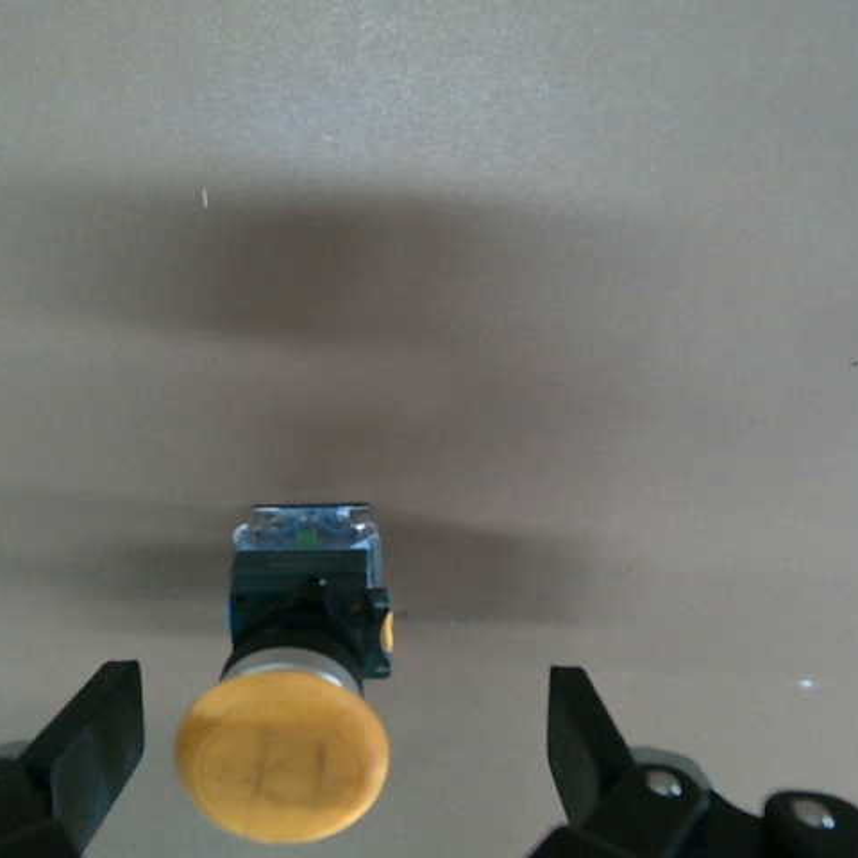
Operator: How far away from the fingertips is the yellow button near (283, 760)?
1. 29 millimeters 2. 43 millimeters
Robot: 2.
